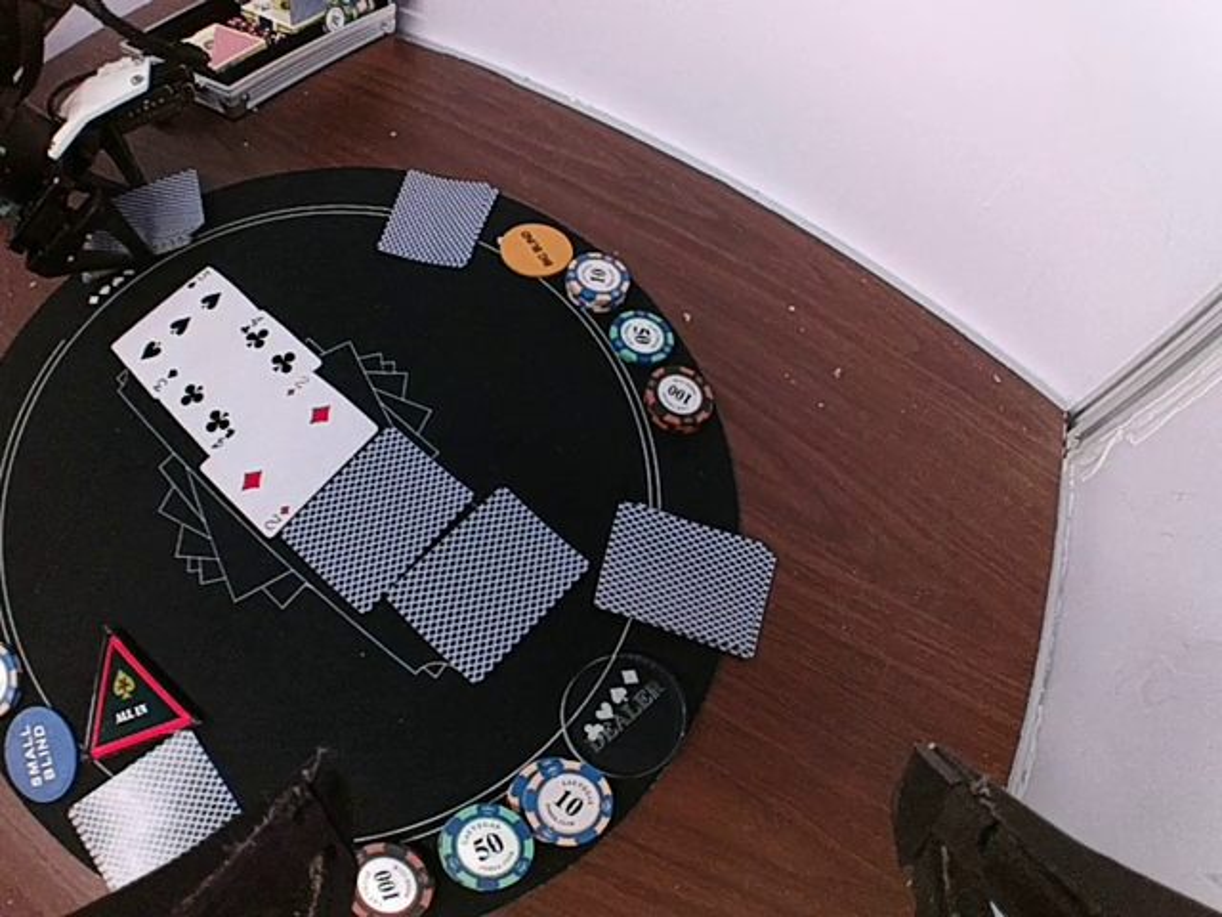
**Question:** How far from the camera would you say the orange button is? (Unit: centimetres) No need to be exact. Answer in JSON.
**Answer:** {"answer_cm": 41}

**Question:** Determine the physical width of the orange button. (Unit: centimetres) No need to be exact. Answer in JSON.
**Answer:** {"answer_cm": 5}

**Question:** Taking depth into account, what's the distance between the orange button at pixel (533, 249) and the red triangle marker at pixel (126, 703)? (Unit: centimetres) No need to be exact. Answer in JSON.
**Answer:** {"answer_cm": 36}

